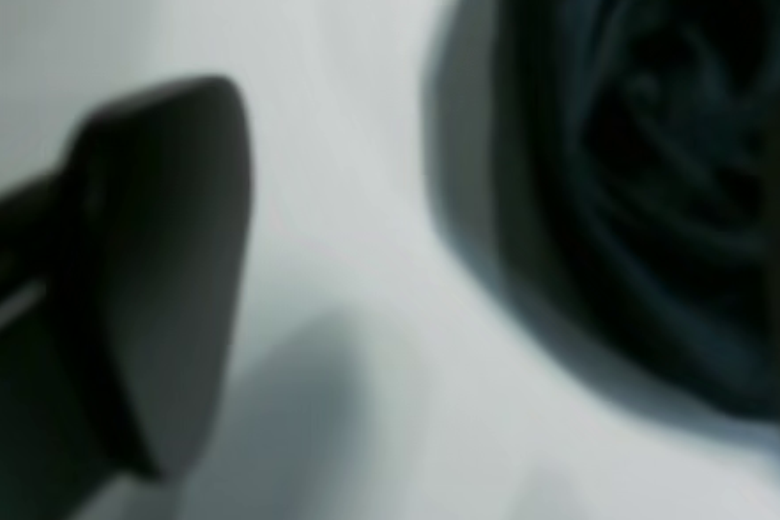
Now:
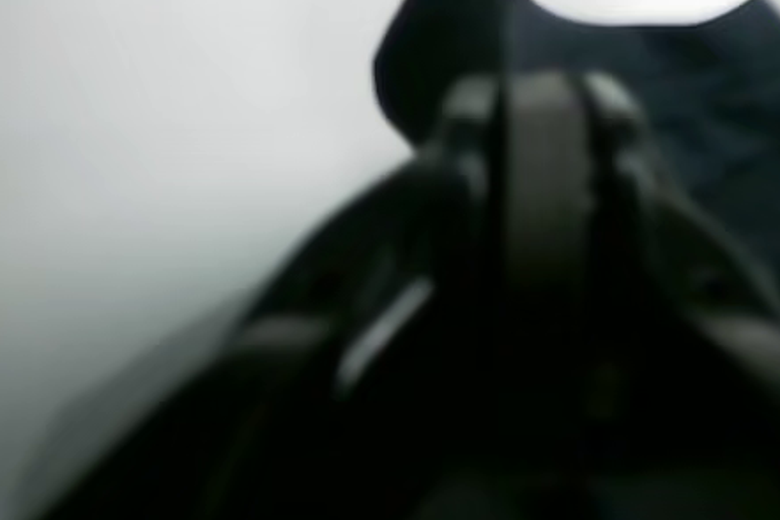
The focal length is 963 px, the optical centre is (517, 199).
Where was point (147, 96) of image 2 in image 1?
out of view
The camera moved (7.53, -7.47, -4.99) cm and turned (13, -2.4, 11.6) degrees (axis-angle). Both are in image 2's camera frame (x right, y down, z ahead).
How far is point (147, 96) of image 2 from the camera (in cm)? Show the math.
Match in image 1: out of view, so can't triangulate
Estimated depth: about 26.3 cm
